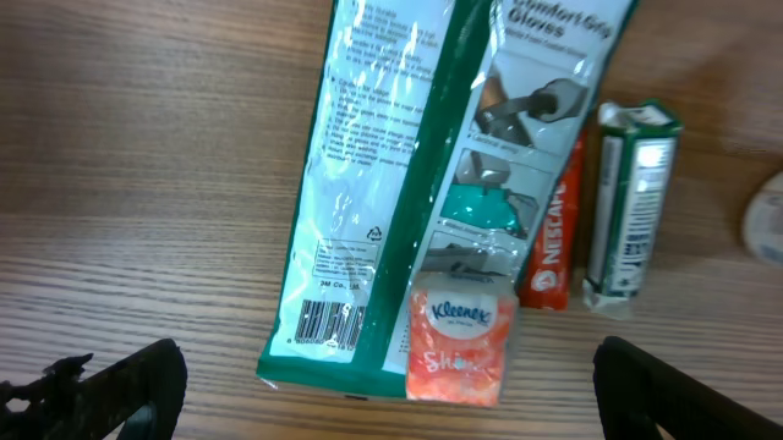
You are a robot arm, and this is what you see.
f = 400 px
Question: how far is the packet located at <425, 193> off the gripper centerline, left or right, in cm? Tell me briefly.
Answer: For the packet located at <425, 193>: 1.8 cm right.

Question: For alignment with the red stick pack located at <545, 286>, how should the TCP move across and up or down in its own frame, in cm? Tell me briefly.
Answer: Go 9.0 cm right and 6.4 cm down.

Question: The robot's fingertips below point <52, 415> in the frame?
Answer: No.

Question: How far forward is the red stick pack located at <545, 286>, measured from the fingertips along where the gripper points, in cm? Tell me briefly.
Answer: Estimated 12.1 cm.

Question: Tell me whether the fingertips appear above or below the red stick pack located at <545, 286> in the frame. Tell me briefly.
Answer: In the frame, the fingertips are below the red stick pack located at <545, 286>.

